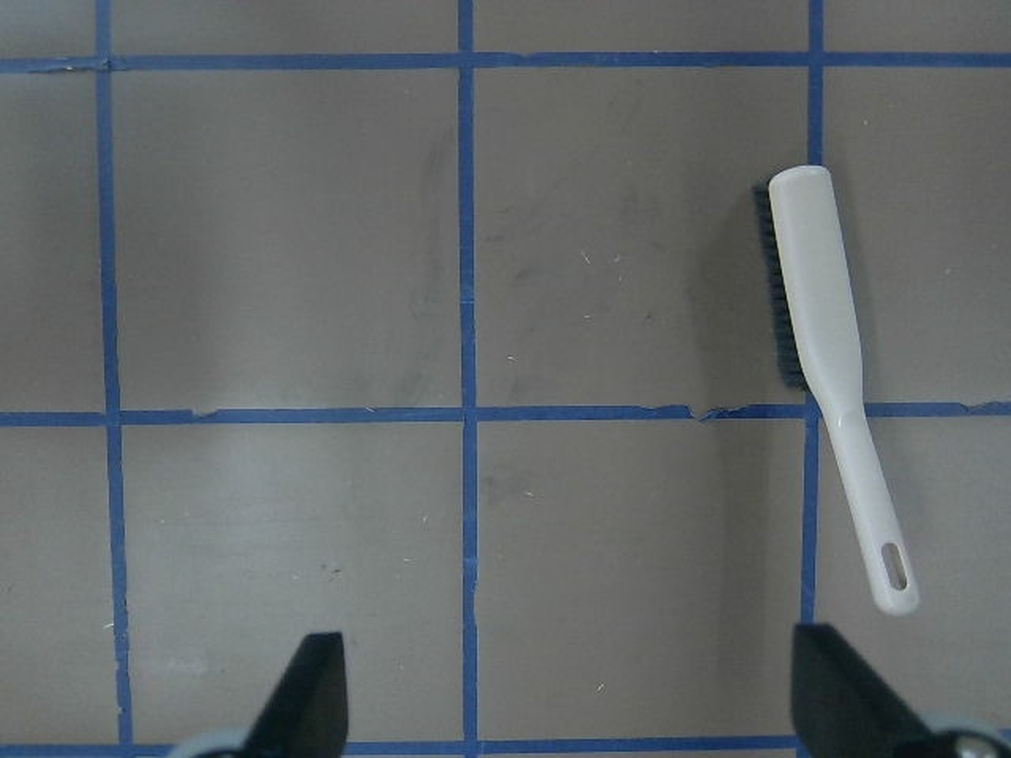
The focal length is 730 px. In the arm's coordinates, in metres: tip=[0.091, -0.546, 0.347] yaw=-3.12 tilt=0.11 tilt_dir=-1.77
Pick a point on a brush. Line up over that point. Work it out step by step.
Brush: at (798, 217)
Going straight down, the gripper lands at: (520, 466)
Gap right in the image ~ 0.175 m
Gap up in the image ~ 0.156 m
Image right, in the arm's axes = (cos(yaw), sin(yaw)) = (cos(-3.12), sin(-3.12)) = (-1.000, -0.022)
Image up, in the arm's axes = (-sin(yaw), cos(yaw)) = (0.022, -1.000)
Move = gap right * image right + gap up * image up = 0.175 * (-1.000, -0.022) + 0.156 * (0.022, -1.000) = (-0.172, -0.160) m
New position = tip + move = (0.091, -0.546) + (-0.172, -0.160) = (-0.081, -0.706) m
Length of the move = sqrt((-0.172)**2 + (-0.160)**2) = 0.235 m
Lined up before the move (within 0.02 m)? 0.235 >= 0.02, so no
